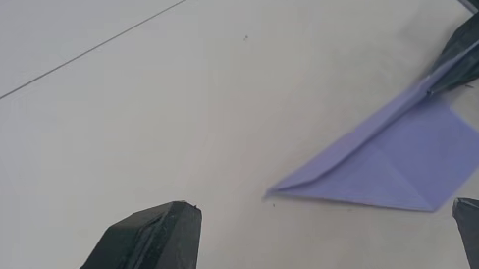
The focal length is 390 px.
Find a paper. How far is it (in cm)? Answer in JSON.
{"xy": [406, 159], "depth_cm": 25.2}
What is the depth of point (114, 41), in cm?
27.8
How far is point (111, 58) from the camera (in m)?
0.27
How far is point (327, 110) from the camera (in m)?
0.27
